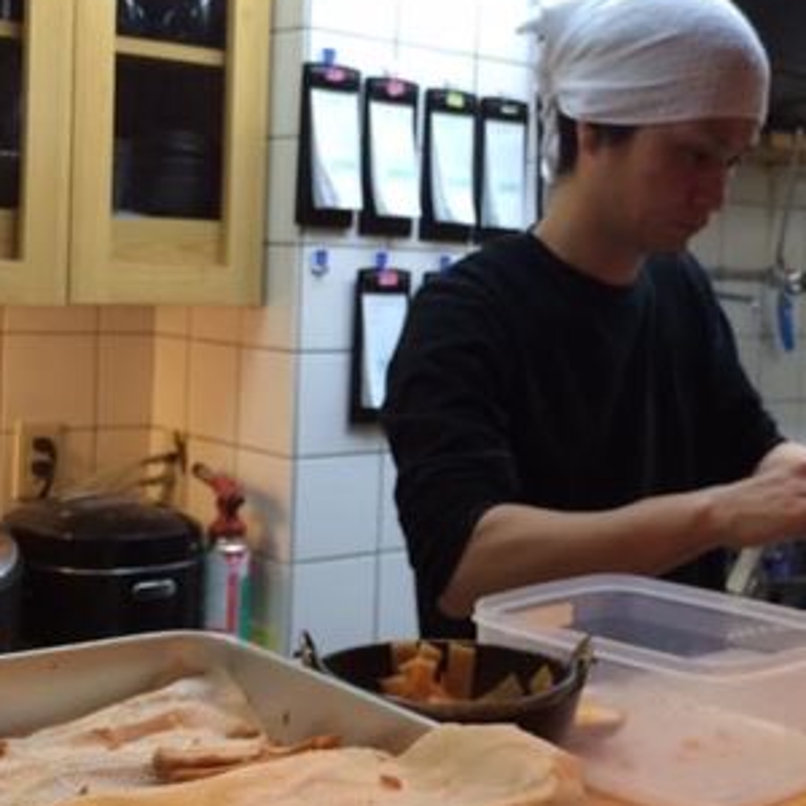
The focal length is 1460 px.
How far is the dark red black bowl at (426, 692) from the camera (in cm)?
82.4
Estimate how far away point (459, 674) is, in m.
0.852
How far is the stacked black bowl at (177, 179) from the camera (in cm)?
208.6
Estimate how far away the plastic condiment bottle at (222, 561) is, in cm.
213.1
